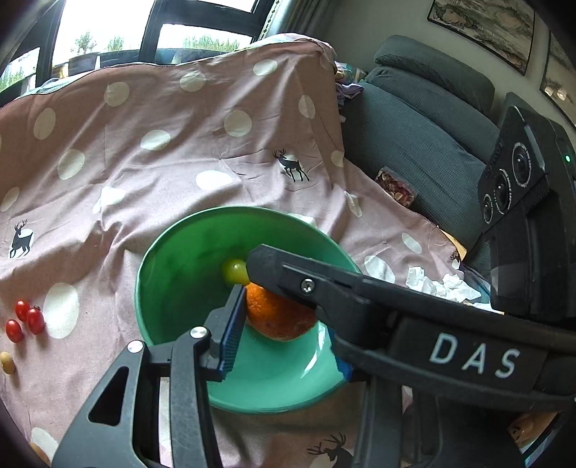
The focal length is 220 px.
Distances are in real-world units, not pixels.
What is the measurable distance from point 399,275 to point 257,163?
0.375 meters

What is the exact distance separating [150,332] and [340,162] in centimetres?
58.6

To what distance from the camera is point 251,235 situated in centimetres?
25.8

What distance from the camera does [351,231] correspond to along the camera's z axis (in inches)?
16.50

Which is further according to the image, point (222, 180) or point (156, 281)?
point (222, 180)

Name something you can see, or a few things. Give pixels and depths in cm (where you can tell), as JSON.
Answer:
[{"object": "pink cloth", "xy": [162, 151], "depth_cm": 37.3}, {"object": "bowl", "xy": [173, 288], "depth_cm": 20.0}, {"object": "snack packet", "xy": [396, 187], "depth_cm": 53.1}, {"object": "small yellowish fruit", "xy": [7, 362]}, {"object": "dark grey sofa", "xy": [414, 126], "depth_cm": 57.8}]

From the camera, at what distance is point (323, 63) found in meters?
0.486

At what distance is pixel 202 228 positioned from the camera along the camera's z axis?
22.0 centimetres

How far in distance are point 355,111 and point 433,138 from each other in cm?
28.0

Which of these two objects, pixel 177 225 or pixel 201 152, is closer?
pixel 177 225

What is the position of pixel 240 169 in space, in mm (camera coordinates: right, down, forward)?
(-99, -137, 435)

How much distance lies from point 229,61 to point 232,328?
63.7 centimetres

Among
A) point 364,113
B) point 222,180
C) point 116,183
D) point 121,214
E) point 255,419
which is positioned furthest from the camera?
point 364,113

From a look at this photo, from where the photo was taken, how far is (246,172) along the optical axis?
0.436 metres

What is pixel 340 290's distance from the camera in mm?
60

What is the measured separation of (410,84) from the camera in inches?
24.58

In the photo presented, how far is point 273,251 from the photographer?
9.4 centimetres

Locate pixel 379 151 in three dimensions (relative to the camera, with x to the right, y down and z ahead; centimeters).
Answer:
(27.2, -25.3, 58.8)
